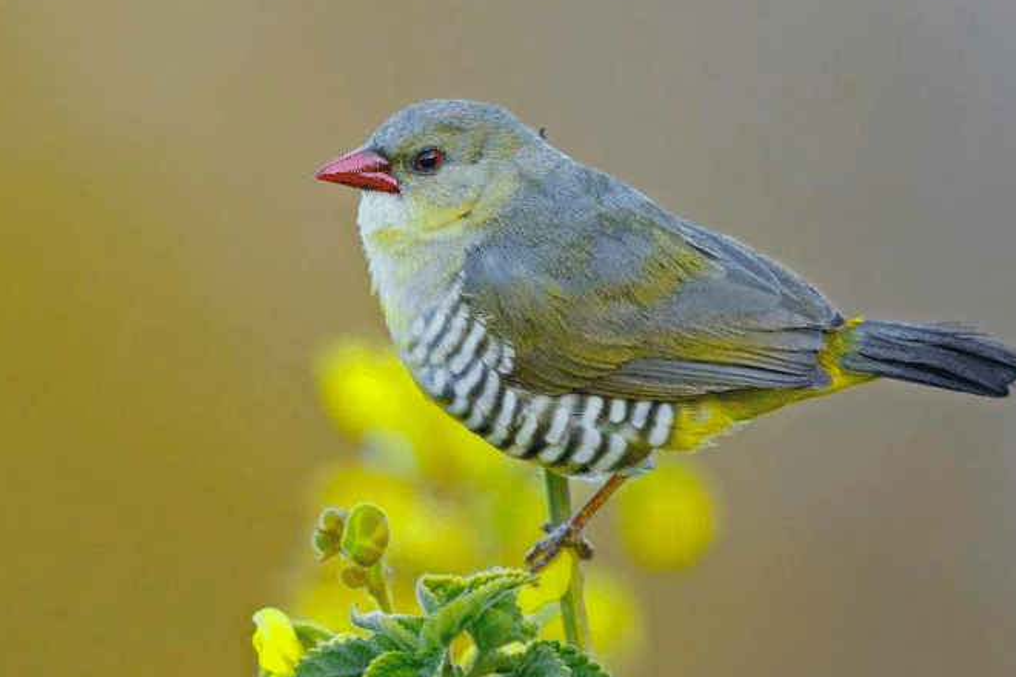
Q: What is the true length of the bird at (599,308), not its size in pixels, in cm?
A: Around 9.4 cm
